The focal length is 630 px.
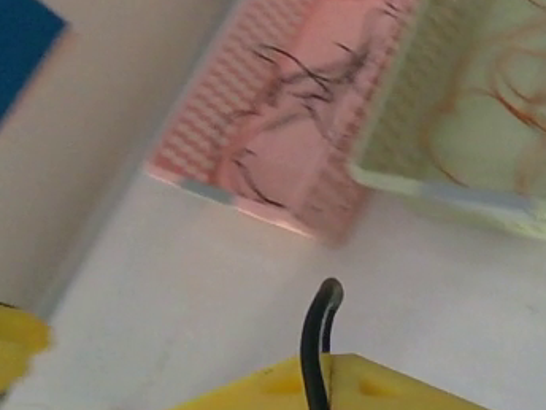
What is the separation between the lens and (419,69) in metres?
0.495

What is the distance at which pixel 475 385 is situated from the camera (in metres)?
0.412

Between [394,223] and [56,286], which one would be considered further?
[56,286]

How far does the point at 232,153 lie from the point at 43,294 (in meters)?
0.350

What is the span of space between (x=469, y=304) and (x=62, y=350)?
1.486ft

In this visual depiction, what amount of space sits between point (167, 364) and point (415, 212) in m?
0.269

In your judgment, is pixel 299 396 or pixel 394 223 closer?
pixel 299 396

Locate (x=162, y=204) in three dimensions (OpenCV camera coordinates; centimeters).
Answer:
(-12.2, -0.2, 71.3)

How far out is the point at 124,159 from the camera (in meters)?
0.875

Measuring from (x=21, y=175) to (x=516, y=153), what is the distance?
0.587m

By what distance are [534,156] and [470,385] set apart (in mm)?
174

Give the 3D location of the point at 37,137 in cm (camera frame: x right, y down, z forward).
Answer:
(-28.9, -8.4, 78.8)

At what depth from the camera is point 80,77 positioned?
2.656ft

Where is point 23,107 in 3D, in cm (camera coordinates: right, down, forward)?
(-30.0, -11.9, 76.8)

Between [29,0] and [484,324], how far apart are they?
2.074 ft

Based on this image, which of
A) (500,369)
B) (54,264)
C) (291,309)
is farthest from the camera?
(54,264)

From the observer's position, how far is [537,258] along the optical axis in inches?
16.64

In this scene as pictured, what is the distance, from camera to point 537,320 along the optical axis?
1.330 feet

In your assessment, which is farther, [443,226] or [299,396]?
[443,226]

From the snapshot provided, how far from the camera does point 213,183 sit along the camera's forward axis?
2.096 ft

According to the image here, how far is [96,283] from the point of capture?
0.719 meters

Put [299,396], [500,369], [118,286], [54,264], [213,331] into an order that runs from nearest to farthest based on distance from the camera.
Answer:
[299,396] < [500,369] < [213,331] < [118,286] < [54,264]

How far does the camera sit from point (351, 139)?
490 mm
